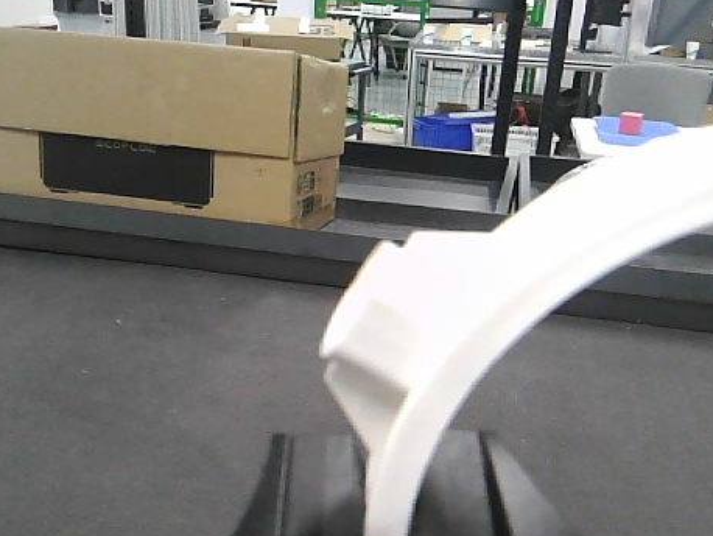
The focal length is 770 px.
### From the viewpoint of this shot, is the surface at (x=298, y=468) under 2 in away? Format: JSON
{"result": false}

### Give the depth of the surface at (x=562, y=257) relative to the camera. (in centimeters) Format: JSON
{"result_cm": 8.8}

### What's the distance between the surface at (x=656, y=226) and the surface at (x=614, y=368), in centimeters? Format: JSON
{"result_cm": 79.2}

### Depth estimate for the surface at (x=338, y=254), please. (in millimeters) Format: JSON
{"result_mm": 982}

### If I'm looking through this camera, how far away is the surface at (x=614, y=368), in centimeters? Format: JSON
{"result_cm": 83.1}

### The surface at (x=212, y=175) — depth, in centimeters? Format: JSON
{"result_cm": 101.3}

